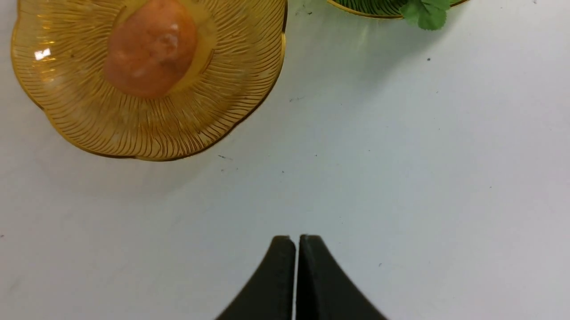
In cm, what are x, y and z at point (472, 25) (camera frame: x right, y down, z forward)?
(17.8, -13.5, 38.8)

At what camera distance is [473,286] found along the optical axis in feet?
1.191

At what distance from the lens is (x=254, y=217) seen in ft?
1.234

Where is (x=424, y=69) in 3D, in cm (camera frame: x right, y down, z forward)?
(13.1, -9.2, 38.5)

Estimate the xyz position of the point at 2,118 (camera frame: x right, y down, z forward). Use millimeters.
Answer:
(-277, -46, 393)

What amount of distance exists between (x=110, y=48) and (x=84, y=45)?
0.194 ft

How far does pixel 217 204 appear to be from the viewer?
0.379m

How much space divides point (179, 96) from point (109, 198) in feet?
0.384

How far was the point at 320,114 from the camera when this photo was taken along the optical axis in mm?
383

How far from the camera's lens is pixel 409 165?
0.376 metres

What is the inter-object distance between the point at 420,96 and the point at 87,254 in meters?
0.347

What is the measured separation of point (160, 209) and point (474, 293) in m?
0.296

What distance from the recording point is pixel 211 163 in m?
0.382

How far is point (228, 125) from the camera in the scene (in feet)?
1.178

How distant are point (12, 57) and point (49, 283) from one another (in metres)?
0.208

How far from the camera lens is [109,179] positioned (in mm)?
385

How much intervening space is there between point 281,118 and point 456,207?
183 millimetres

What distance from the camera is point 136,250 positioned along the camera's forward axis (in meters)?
0.378
